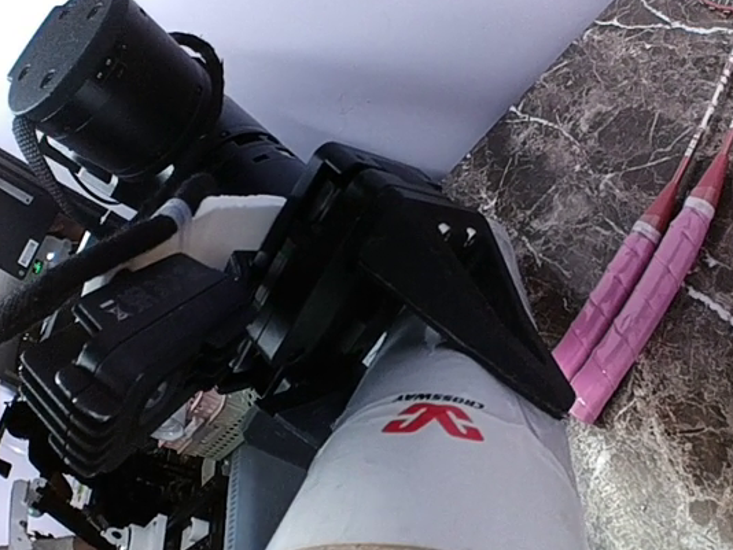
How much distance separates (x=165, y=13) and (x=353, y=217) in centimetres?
52.5

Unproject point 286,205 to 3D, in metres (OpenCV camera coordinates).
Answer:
(-0.024, -0.021, 0.141)

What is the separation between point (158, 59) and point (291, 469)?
1.752 ft

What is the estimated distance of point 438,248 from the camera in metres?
0.126

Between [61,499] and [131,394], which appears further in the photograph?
[61,499]

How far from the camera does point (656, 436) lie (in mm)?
236

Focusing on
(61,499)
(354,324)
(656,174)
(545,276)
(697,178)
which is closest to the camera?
(354,324)

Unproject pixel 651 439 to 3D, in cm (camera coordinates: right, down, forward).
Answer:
(17.3, 10.1, 23.9)

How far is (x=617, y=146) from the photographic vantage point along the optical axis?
1.219 ft

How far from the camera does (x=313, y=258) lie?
140mm

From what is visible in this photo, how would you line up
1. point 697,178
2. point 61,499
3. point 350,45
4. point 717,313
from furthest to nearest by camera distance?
point 61,499 → point 350,45 → point 697,178 → point 717,313

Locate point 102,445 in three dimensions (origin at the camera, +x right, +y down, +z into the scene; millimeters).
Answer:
(-49, 31, 74)

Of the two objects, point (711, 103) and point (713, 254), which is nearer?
point (713, 254)

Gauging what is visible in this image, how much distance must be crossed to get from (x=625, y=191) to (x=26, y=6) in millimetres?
719

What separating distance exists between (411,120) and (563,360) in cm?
40.9

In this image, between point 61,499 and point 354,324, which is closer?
point 354,324

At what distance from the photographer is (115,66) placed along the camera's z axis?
12.7 cm

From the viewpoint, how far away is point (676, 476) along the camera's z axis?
0.213 m

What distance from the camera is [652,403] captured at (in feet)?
0.818

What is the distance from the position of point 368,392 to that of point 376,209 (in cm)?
4.9

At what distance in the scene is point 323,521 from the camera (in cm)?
6.7

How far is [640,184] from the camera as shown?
33.3 centimetres

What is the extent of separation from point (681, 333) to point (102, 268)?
1.010ft
